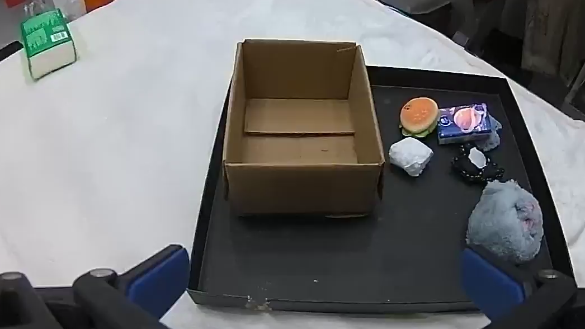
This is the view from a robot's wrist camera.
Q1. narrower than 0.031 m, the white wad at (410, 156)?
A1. no

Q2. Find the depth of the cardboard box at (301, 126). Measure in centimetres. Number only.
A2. 52.2

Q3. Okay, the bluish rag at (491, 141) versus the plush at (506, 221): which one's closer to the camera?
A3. plush

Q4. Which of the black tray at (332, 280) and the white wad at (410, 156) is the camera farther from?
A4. white wad

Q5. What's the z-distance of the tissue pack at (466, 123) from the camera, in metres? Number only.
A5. 0.515

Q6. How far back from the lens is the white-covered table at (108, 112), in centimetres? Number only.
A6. 55.4

